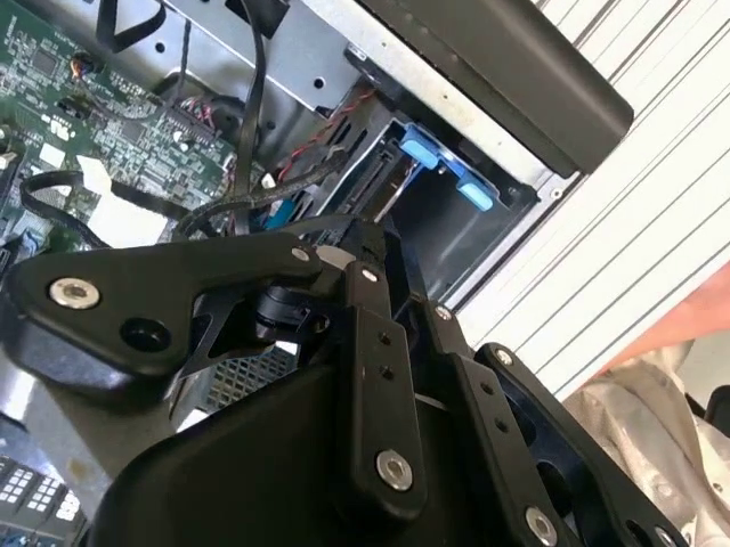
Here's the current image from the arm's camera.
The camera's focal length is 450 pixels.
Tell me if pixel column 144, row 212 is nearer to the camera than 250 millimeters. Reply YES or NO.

NO.

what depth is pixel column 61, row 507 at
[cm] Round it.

It's roughly 33 centimeters from the lens.

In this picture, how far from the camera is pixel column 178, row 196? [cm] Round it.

The camera is 32 centimeters from pixel column 178, row 196.

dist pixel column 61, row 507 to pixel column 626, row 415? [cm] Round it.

~72 centimeters

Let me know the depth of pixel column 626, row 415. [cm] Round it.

Around 69 centimeters.

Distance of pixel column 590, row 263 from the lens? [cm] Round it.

Somewhere near 40 centimeters.

